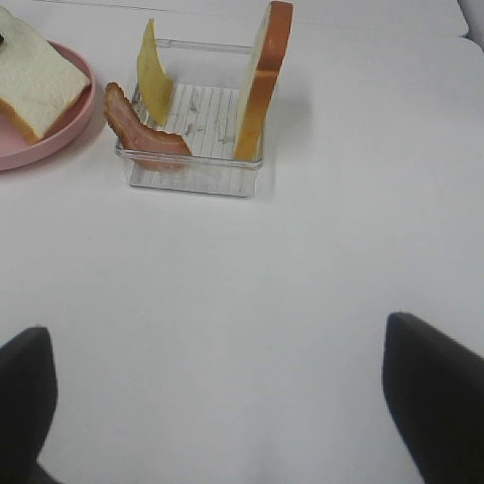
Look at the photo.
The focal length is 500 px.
> side-to-side offset of the bacon strip from fingertips
6.2 cm left.
> Teleop check — nudging the hand 20 cm forward, would it still be short of the bacon strip?
Yes.
